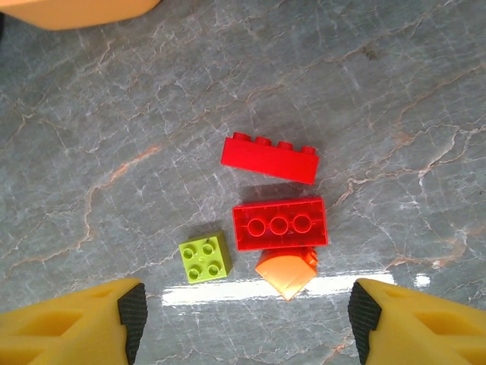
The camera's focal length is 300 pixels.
1. To slide the yellow-green square brick at column 206, row 258 horizontally in the image until it touches the orange wedge, which way does the yellow-green square brick at column 206, row 258 move, left or right?
[A] right
[B] left
A
2. Poking the orange wedge so it drifts toward the yellow-green square brick at column 206, row 258: right or left side, as the camera sees it?
[A] left
[B] right
B
3. A horizontal line sweeps up the photo from the bottom edge. Which of the yellow-green square brick at column 206, row 258 or the long red brick at column 269, row 159 does it touch first?
[A] the long red brick
[B] the yellow-green square brick
B
